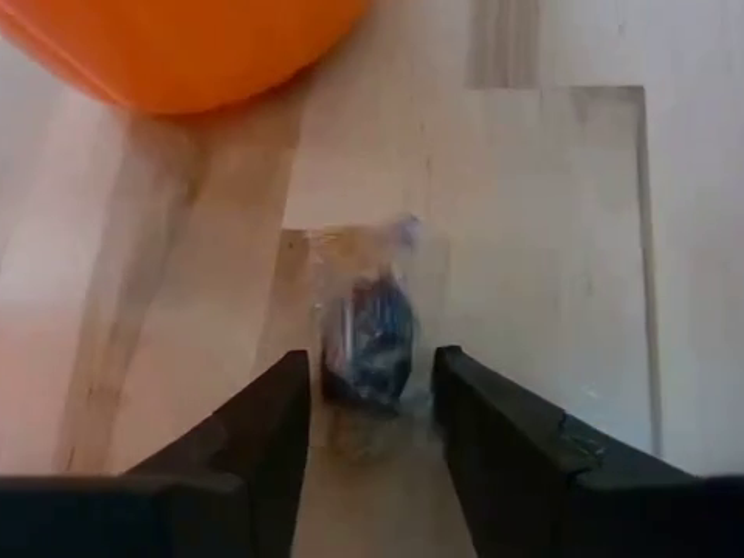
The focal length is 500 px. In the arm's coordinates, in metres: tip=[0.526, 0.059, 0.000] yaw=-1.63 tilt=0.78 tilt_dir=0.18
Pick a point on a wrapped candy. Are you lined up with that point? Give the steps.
Wrapped candy: at (361, 386)
Going straight down, the gripper lands at: (374, 371)
Error right in the picture ≈ -0.003 m
Error up in the picture ≈ -0.004 m
Picture right, in the arm's axes = (cos(yaw), sin(yaw)) = (cos(-1.63), sin(-1.63)) = (-0.059, -0.998)
Picture up, in the arm's axes = (-sin(yaw), cos(yaw)) = (0.998, -0.059)
Move = error right × picture right + error up × picture up = -0.003 × (-0.059, -0.998) + (-0.004) × (0.998, -0.059) = (-0.004, 0.003) m
Target = tip + move = (0.526, 0.059) + (-0.004, 0.003) = (0.522, 0.062) m
Distance to move = √((-0.004)² + 0.003²) = 0.005 m
Lined up (within 0.02 m)? 0.005 < 0.02, so yes
